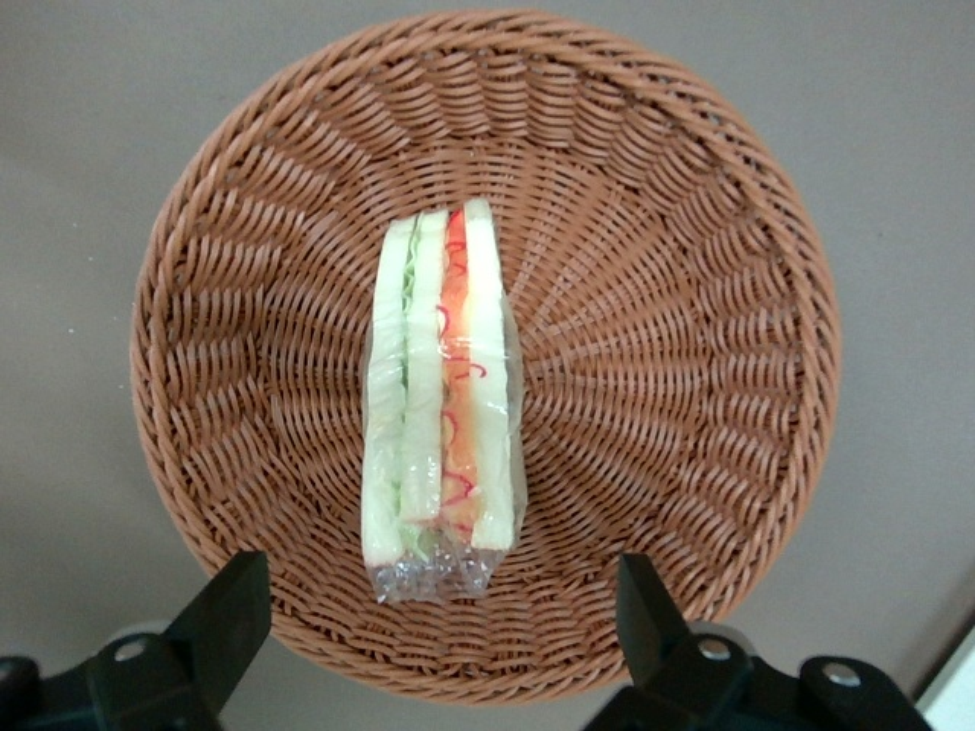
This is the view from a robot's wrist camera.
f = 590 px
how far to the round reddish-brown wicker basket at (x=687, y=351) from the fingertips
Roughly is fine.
7 in.
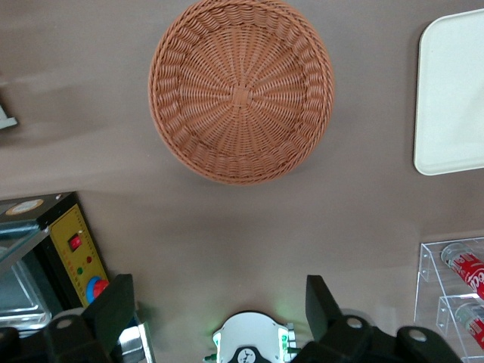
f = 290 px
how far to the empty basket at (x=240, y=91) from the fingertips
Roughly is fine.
15 in.
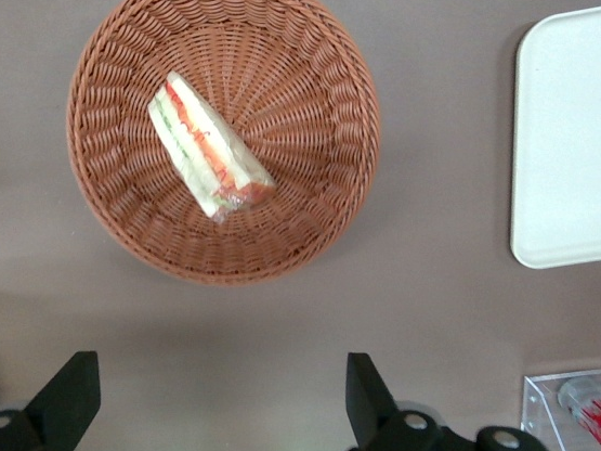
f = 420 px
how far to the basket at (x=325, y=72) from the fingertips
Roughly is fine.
12 in.
